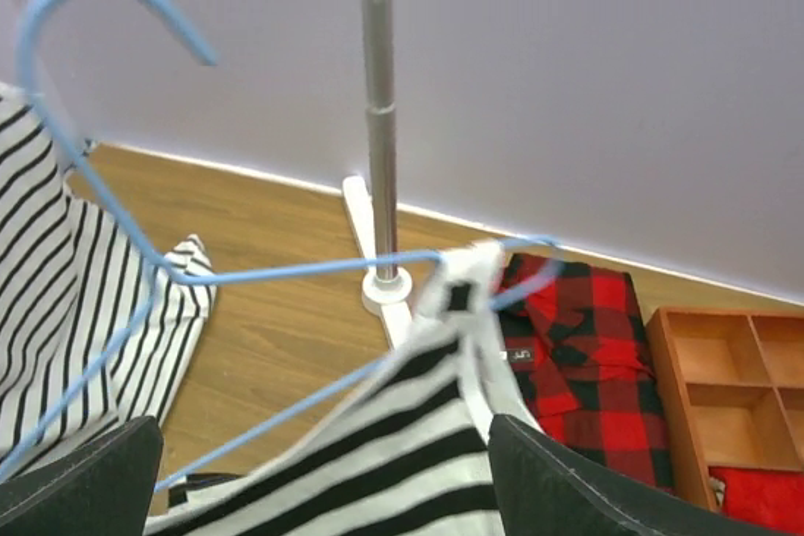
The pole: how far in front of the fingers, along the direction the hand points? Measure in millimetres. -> About 373 millimetres.
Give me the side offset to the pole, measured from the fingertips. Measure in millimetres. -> About 47 millimetres right, I think.
